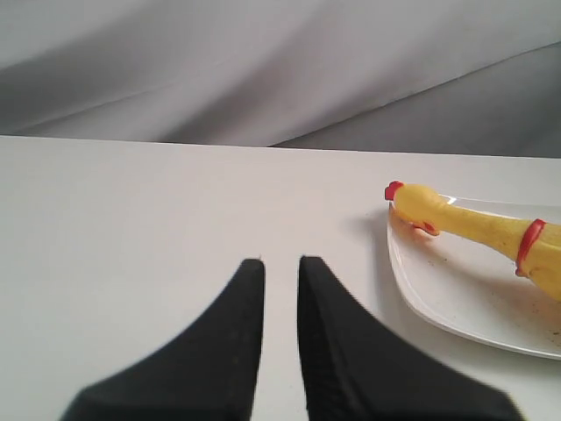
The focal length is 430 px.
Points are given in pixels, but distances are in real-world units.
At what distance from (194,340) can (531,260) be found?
1.128ft

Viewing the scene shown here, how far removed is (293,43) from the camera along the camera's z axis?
0.705 metres

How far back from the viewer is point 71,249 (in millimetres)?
418

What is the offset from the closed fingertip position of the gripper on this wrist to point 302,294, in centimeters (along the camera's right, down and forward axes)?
(0.4, -0.6, -1.1)

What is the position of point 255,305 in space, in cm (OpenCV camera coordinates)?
(-0.5, 2.4, 9.0)

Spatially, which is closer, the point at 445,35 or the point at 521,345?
the point at 521,345

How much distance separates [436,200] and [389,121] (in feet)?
1.309

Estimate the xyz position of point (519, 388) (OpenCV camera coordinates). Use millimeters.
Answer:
(169, 138, 306)

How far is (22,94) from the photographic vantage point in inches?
28.53

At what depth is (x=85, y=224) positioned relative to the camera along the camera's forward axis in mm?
454

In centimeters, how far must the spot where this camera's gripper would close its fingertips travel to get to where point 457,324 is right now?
28.1

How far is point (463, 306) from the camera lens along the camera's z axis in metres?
0.369

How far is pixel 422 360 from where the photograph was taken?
6.8cm

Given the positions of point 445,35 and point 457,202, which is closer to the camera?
point 457,202

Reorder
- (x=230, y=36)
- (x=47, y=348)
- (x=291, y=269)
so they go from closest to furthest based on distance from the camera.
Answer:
(x=47, y=348) < (x=291, y=269) < (x=230, y=36)

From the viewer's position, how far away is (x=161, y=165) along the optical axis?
567 millimetres

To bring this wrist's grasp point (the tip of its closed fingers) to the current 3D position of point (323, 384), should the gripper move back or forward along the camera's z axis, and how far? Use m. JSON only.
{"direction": "back", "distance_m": 0.040}

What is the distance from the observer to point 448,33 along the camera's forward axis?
0.740 meters

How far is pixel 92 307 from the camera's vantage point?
358 millimetres

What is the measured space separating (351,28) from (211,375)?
2.361 feet

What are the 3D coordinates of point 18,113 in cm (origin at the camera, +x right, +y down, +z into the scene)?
(-44.1, -13.1, 74.0)

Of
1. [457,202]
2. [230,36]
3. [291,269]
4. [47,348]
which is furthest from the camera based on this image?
[230,36]

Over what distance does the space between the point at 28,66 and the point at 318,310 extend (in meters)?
0.777

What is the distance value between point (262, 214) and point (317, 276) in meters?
0.376

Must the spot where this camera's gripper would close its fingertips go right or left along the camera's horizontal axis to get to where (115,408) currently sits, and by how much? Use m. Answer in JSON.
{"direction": "left", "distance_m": 0.021}

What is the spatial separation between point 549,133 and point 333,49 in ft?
1.607
